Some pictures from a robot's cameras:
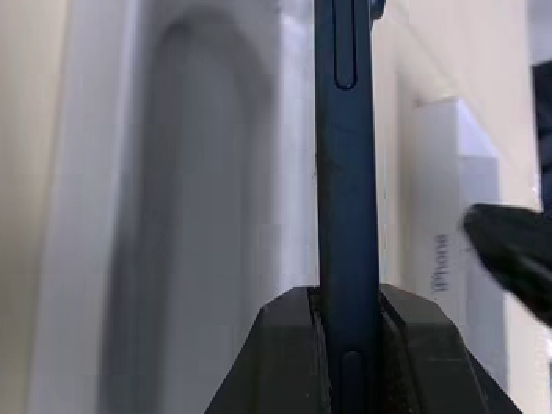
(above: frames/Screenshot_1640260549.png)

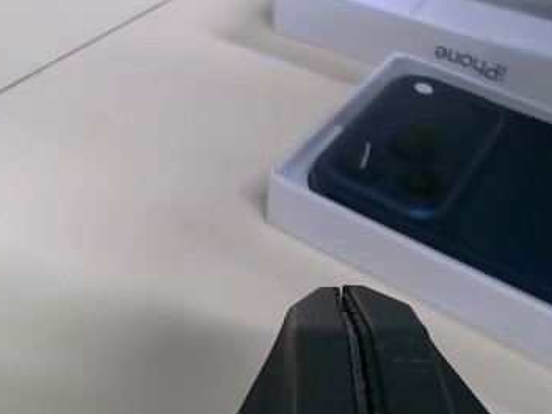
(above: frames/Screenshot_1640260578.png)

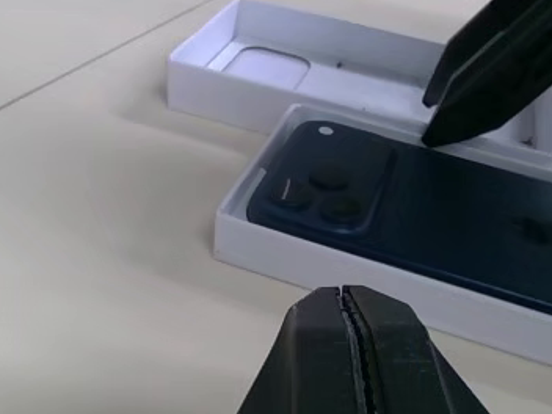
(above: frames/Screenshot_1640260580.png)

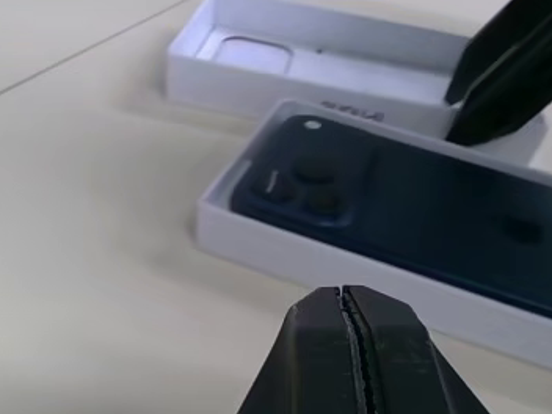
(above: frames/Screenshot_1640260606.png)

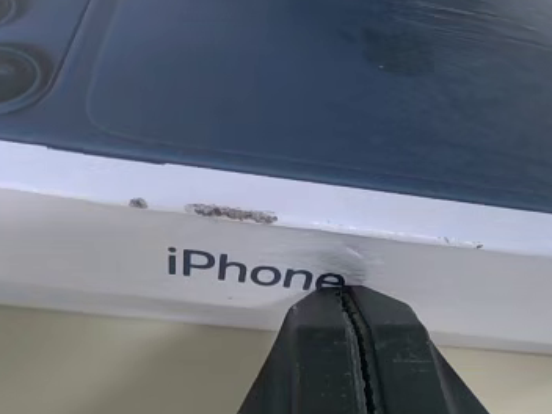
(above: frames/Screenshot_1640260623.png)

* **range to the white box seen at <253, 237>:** 9.4 cm
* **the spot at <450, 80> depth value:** 12.3 cm
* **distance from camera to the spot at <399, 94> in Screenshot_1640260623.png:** 11.7 cm
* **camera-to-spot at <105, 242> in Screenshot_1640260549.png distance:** 14.5 cm
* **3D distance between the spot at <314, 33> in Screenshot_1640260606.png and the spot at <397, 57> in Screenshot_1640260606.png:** 4.9 cm
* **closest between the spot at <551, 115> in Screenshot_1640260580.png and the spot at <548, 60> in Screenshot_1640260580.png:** the spot at <548, 60> in Screenshot_1640260580.png
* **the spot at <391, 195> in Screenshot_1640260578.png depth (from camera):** 17.6 cm
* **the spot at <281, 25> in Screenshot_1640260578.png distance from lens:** 29.4 cm
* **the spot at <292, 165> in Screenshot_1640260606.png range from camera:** 23.1 cm
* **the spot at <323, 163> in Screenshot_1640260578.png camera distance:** 18.6 cm
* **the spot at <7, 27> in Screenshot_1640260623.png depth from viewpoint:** 11.4 cm
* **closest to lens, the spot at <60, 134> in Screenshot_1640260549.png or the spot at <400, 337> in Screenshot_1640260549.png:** the spot at <400, 337> in Screenshot_1640260549.png
